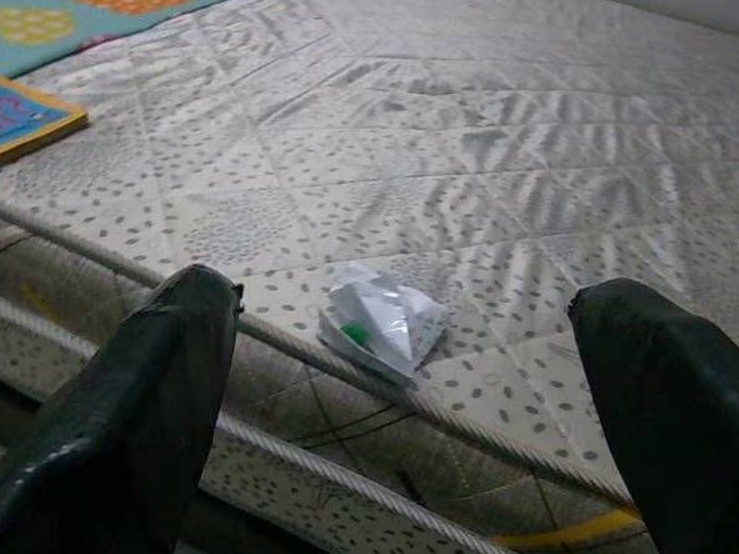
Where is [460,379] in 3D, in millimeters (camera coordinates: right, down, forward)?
(58, 66, 323)

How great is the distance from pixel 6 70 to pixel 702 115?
899mm

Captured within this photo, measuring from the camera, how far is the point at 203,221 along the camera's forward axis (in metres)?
0.390

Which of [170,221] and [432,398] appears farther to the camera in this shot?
[170,221]

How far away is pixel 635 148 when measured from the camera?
0.627 metres

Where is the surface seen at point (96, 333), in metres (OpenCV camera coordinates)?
(-0.192, 0.040, 0.355)

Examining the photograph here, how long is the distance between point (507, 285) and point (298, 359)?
17.6 centimetres

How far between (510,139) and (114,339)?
57.4 centimetres

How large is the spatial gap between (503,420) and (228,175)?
300 millimetres

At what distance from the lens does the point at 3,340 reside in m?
0.417

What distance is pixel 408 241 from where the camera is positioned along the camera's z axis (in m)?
0.413

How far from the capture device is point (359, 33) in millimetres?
757

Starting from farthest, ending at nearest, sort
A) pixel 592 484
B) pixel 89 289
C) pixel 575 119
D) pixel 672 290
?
pixel 575 119
pixel 672 290
pixel 89 289
pixel 592 484

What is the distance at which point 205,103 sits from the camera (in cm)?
52.7

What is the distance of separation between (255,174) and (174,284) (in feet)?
1.235

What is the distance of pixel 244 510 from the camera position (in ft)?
1.458

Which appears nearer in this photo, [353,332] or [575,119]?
[353,332]

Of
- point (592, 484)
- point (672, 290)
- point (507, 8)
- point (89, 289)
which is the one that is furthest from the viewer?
point (507, 8)

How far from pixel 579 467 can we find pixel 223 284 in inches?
10.52

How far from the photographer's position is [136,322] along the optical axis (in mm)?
72

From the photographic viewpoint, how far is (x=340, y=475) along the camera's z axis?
0.323m

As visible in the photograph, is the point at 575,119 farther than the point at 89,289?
Yes

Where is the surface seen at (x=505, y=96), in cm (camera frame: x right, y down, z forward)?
(18.0, -23.9, 67.1)
